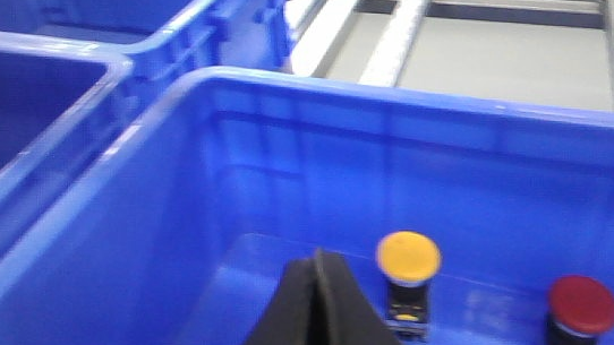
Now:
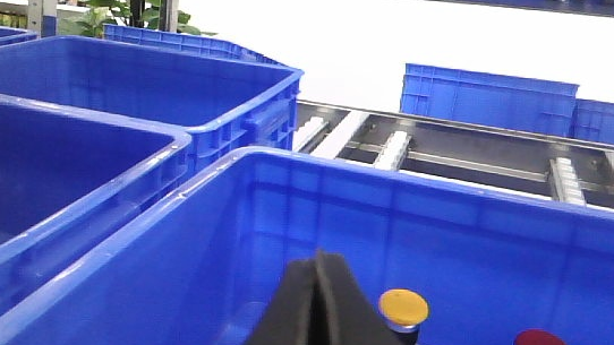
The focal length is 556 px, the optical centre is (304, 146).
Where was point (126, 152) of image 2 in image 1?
[63, 84]
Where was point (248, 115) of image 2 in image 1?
[213, 7]
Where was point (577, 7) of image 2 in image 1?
out of view
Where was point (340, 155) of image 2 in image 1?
[353, 12]
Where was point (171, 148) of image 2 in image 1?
[103, 88]
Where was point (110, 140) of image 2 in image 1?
[42, 74]
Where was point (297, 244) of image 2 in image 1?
[284, 176]
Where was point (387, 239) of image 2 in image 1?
[387, 168]
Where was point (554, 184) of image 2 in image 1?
[609, 18]
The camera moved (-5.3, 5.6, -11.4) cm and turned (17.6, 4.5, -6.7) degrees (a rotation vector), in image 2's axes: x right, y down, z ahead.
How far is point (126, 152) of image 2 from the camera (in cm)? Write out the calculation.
Match in image 1: (63, 84)
Lens distortion: small
Without the rotation = (63, 84) rotated by (-17.6, -4.5, 6.7) degrees = (7, 225)
Parallax in x = 7 - 126 = -119 px
Pixels from centre = 7 - 304 = -297 px
Depth = (focal length × move right - pixels from centre × move ahead) / parallax = (556 × (-5.3) - (-297) × (-11.4)) / (-119) = (-2946.8 - 3385.8) / (-119) = -6332.6 / (-119) = 53.2 cm
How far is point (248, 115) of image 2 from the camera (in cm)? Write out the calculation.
Match in image 1: (213, 7)
Lens distortion: small
Without the rotation = (213, 7) rotated by (-17.6, -4.5, 6.7) degrees = (178, 168)
Parallax in x = 178 - 248 = -70 px
Pixels from centre = 178 - 304 = -126 px
Depth = (focal length × move right - pixels from centre × move ahead) / parallax = (556 × (-5.3) - (-126) × (-11.4)) / (-70) = (-2946.8 - 1436.4) / (-70) = -4383.2 / (-70) = 62.6 cm
